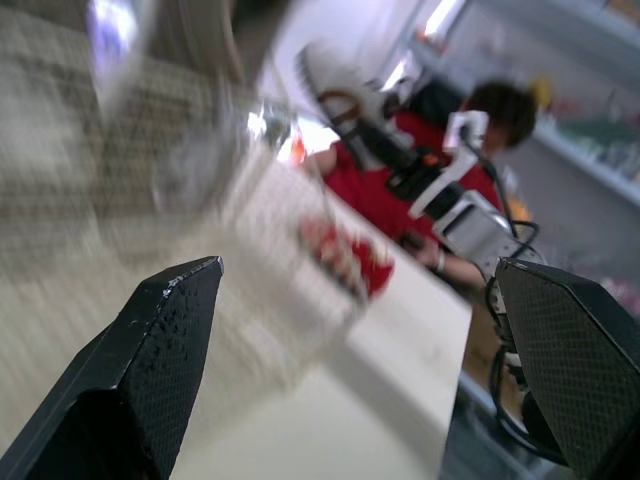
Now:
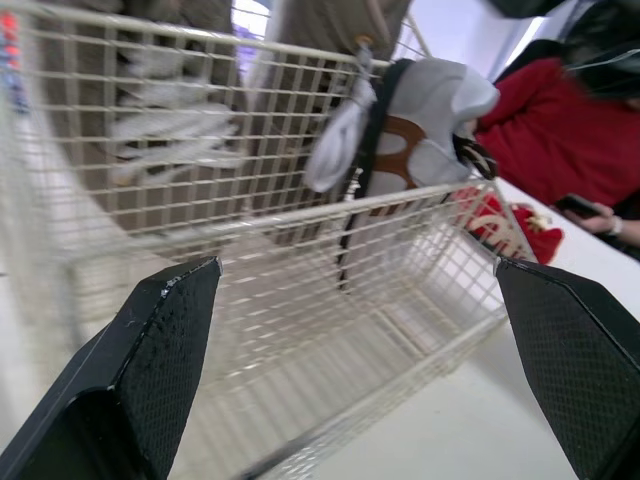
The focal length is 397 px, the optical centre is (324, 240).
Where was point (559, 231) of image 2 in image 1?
[391, 263]
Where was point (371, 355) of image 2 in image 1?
[217, 368]
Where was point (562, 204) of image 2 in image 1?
[404, 238]
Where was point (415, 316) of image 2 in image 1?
[264, 331]
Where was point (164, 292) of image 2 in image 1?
on the gripper
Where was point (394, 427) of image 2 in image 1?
[233, 437]
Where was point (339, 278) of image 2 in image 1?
hidden
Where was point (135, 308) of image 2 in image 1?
on the gripper
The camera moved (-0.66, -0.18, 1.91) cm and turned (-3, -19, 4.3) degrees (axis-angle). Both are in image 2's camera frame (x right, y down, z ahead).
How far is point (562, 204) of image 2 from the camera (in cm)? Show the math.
Same point in image 1: (404, 238)
Lens distortion: small
Corrected for the turn = (404, 238) rotated by (3, 19, -4.3) degrees = (556, 203)
Shift in x = 556 - 562 = -6 px, too small to triangulate
Estimated depth ~ 82.9 cm
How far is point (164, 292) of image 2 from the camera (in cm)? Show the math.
Same point in image 1: it moves with the camera, so can't triangulate
Estimated depth ~ 7.1 cm
